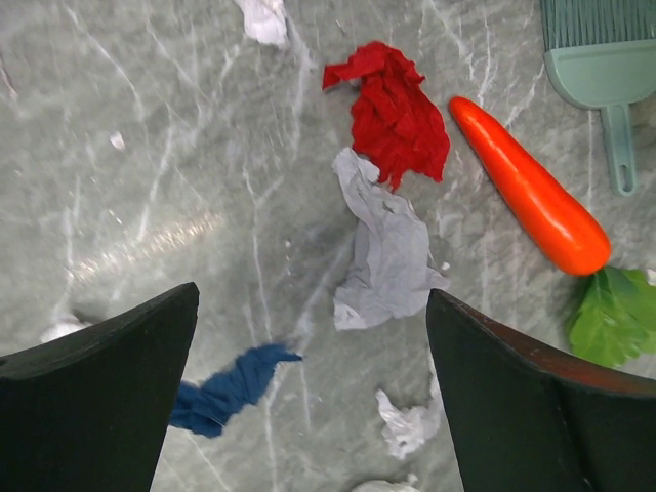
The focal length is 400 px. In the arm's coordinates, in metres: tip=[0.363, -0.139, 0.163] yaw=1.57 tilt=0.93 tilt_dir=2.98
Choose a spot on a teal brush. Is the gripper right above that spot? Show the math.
Teal brush: pixel (600, 41)
Spot straight below the gripper: (277, 277)
Gap right in the image ≈ 0.276 m
Gap up in the image ≈ 0.208 m
Image right, in the arm's axes = (cos(yaw), sin(yaw)) = (cos(1.57), sin(1.57)) = (0.001, 1.000)
Image up, in the arm's axes = (-sin(yaw), cos(yaw)) = (-1.000, 0.001)
Move = gap right × image right + gap up × image up = 0.276 × (0.001, 1.000) + 0.208 × (-1.000, 0.001) = (-0.208, 0.276) m
Target = tip + move = (0.363, -0.139) + (-0.208, 0.276) = (0.155, 0.137) m
Distance to move = √((-0.208)² + 0.276²) = 0.346 m
Lined up (within 0.02 m)? 0.346 ≥ 0.02, so no
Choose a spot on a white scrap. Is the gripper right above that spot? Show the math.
White scrap: pixel (264, 25)
Spot straight below the gripper: (277, 277)
Gap right in the image ≈ -0.014 m
Gap up in the image ≈ 0.170 m
Image right, in the arm's axes = (cos(yaw), sin(yaw)) = (cos(1.57), sin(1.57)) = (0.001, 1.000)
Image up, in the arm's axes = (-sin(yaw), cos(yaw)) = (-1.000, 0.001)
Move = gap right × image right + gap up × image up = -0.014 × (0.001, 1.000) + 0.170 × (-1.000, 0.001) = (-0.170, -0.014) m
Target = tip + move = (0.363, -0.139) + (-0.170, -0.014) = (0.193, -0.153) m
Distance to move = √((-0.170)² + (-0.014)²) = 0.171 m
Lined up (within 0.02 m)? 0.171 ≥ 0.02, so no
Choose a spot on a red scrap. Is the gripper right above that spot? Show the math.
Red scrap: pixel (397, 130)
Spot straight below the gripper: (277, 277)
Gap right in the image ≈ 0.077 m
Gap up in the image ≈ 0.104 m
Image right, in the arm's axes = (cos(yaw), sin(yaw)) = (cos(1.57), sin(1.57)) = (0.001, 1.000)
Image up, in the arm's axes = (-sin(yaw), cos(yaw)) = (-1.000, 0.001)
Move = gap right × image right + gap up × image up = 0.077 × (0.001, 1.000) + 0.104 × (-1.000, 0.001) = (-0.104, 0.077) m
Target = tip + move = (0.363, -0.139) + (-0.104, 0.077) = (0.259, -0.062) m
Distance to move = √((-0.104)² + 0.077²) = 0.129 m
Lined up (within 0.02 m)? 0.129 ≥ 0.02, so no
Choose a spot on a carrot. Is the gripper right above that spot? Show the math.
Carrot: pixel (564, 230)
Spot straight below the gripper: (277, 277)
Gap right in the image ≈ 0.213 m
Gap up in the image ≈ 0.039 m
Image right, in the arm's axes = (cos(yaw), sin(yaw)) = (cos(1.57), sin(1.57)) = (0.001, 1.000)
Image up, in the arm's axes = (-sin(yaw), cos(yaw)) = (-1.000, 0.001)
Move = gap right × image right + gap up × image up = 0.213 × (0.001, 1.000) + 0.039 × (-1.000, 0.001) = (-0.039, 0.213) m
Target = tip + move = (0.363, -0.139) + (-0.039, 0.213) = (0.324, 0.074) m
Distance to move = √((-0.039)² + 0.213²) = 0.217 m
Lined up (within 0.02 m)? 0.217 ≥ 0.02, so no
